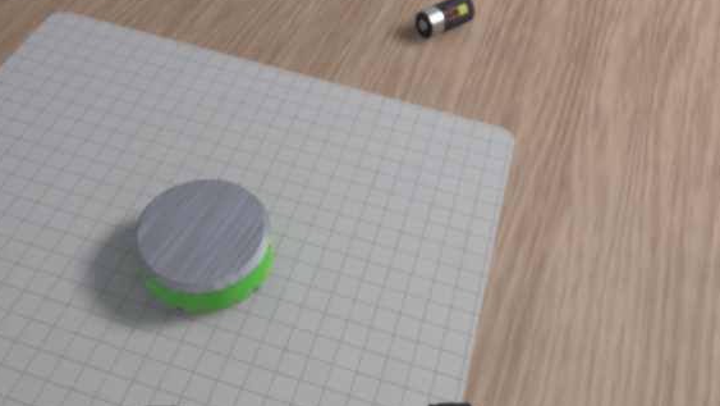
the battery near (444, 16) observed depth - 54.3 centimeters
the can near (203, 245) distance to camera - 37.3 centimeters
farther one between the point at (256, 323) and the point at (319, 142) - the point at (319, 142)
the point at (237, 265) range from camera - 36.6 centimeters
